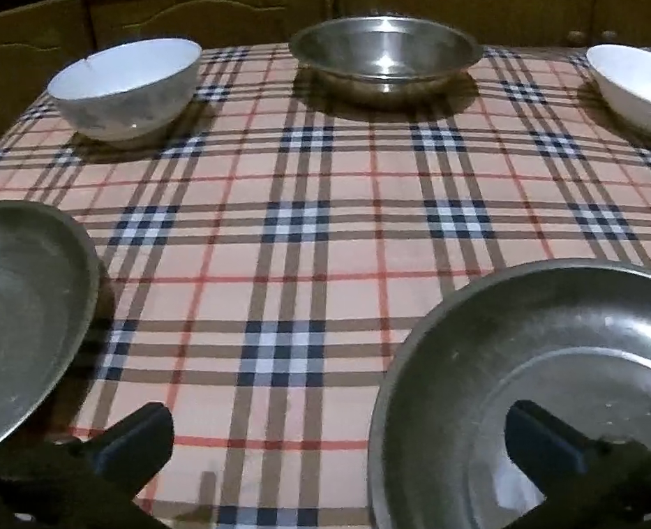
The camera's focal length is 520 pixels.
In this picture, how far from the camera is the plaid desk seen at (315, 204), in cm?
33.1 centimeters
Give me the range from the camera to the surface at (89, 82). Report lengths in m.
0.403 meters
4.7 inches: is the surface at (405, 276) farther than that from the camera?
yes
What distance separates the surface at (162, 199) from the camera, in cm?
34.6 centimeters
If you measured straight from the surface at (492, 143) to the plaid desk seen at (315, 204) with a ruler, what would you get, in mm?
154 millimeters
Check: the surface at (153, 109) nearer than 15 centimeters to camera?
no
